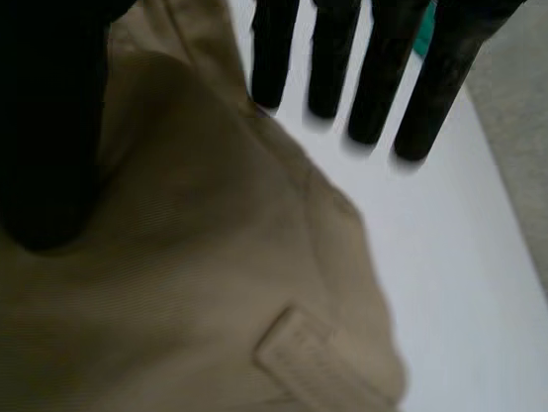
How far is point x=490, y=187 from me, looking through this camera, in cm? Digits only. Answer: 53.4
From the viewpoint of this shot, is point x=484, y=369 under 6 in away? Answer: No
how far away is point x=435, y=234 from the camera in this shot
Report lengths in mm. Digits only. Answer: 346
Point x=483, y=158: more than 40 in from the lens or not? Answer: No
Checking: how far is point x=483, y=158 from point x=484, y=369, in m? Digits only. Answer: 0.362
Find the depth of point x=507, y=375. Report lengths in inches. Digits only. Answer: 12.9
